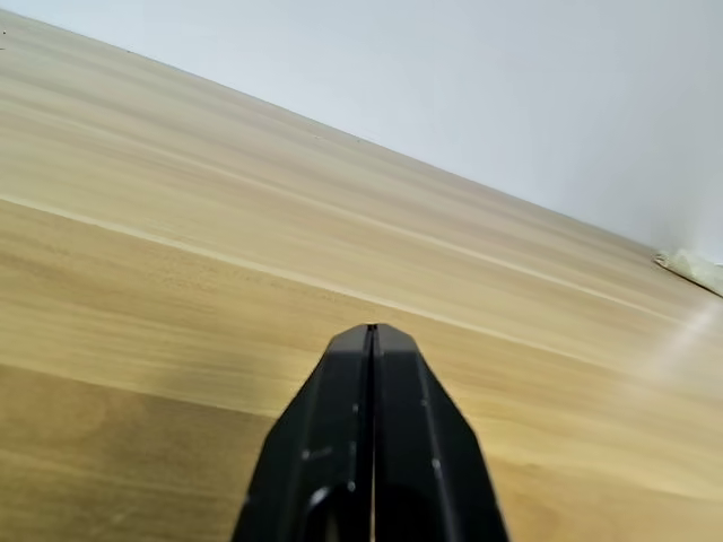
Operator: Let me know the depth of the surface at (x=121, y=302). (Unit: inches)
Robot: Maybe 5.3 inches.
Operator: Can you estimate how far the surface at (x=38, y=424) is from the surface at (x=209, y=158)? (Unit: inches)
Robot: They're about 9.0 inches apart.
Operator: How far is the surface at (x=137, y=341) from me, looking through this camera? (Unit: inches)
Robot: I'd say 4.9 inches.
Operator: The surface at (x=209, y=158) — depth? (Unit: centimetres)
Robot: Maybe 27.0 centimetres.
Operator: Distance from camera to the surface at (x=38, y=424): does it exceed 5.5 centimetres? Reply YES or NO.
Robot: YES
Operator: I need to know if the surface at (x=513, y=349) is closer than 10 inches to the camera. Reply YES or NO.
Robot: YES
